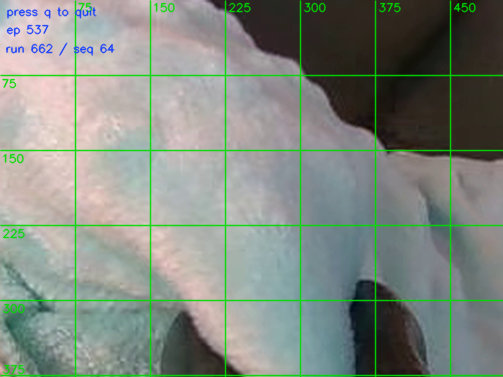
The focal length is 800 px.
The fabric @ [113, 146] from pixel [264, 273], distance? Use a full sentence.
Measured point to point, the fabric @ [113, 146] and pixel [264, 273] are 29 millimeters apart.
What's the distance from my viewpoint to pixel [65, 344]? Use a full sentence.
Pixel [65, 344] is at a depth of 108 millimeters.
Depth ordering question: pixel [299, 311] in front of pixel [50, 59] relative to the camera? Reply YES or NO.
YES
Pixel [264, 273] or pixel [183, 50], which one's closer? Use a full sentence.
In the depth comparison of pixel [183, 50] and pixel [264, 273], the closer one is pixel [264, 273].
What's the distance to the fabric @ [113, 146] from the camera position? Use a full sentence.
The fabric @ [113, 146] sits 98 millimeters from the camera.
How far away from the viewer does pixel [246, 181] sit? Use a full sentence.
Pixel [246, 181] sits 89 millimeters from the camera.
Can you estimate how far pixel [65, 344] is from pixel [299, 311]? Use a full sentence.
Pixel [299, 311] and pixel [65, 344] are 44 millimeters apart.
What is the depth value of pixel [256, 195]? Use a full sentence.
Pixel [256, 195] lies at roughly 87 millimeters from the camera.
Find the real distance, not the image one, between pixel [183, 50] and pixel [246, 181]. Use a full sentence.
Taking depth into account, pixel [183, 50] and pixel [246, 181] are 31 millimeters apart.
